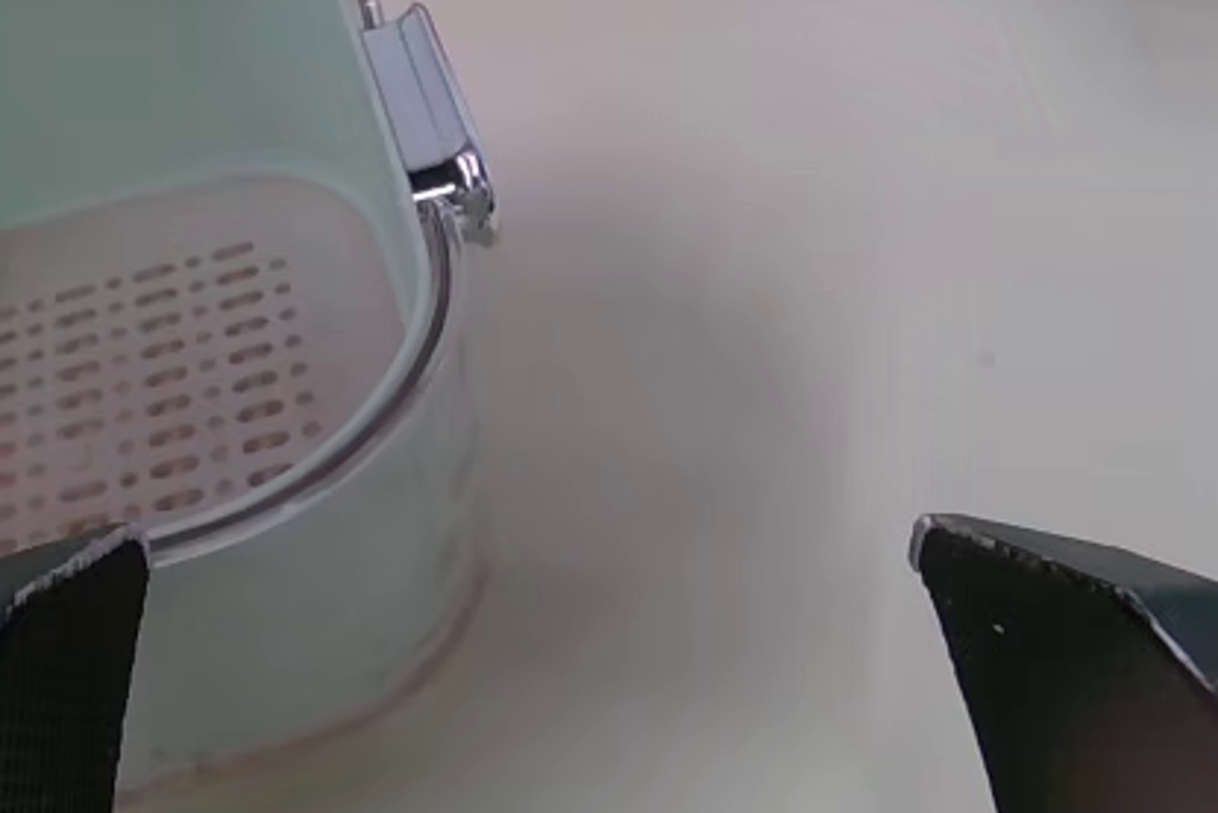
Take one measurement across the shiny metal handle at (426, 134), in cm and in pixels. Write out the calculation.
True size ≈ 1.0 cm
Endpoints: (397, 144), (466, 121)
Apparent size = √((466 - 397)² + (144 - 121)²) = 73 px
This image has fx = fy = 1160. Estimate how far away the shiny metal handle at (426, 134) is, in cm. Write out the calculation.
Depth = focal length · true size / apparent size = 1160 · 1.0 / 73 = 15.9 cm
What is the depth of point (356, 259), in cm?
23.1
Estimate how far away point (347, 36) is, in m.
0.185
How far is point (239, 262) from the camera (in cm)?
23.4
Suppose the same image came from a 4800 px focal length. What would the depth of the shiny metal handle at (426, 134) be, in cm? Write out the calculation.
Depth = focal length · true size / apparent size = 4800 · 1.0 / 73 = 65.8 cm
